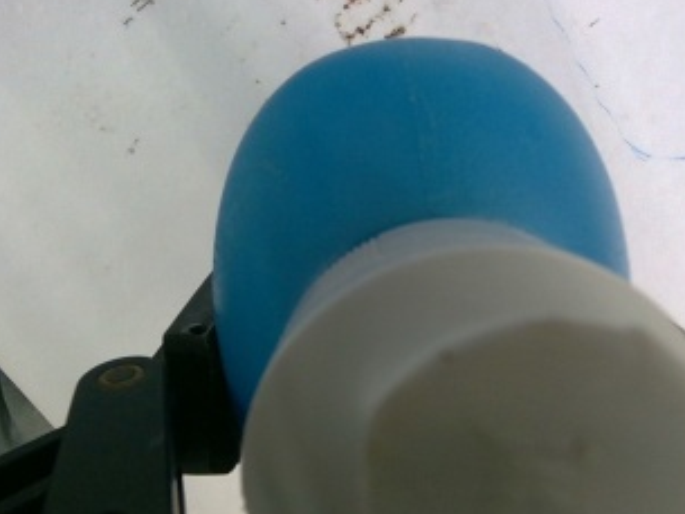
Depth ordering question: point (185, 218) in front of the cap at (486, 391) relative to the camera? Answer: No
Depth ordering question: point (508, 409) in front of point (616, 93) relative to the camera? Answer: Yes
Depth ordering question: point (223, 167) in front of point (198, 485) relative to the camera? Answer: Yes
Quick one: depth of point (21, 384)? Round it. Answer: 0.24 m, roughly.
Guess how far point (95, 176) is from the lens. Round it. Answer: Depth: 0.22 m.
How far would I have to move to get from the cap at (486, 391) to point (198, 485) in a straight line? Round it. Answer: My estimate is 0.23 m.
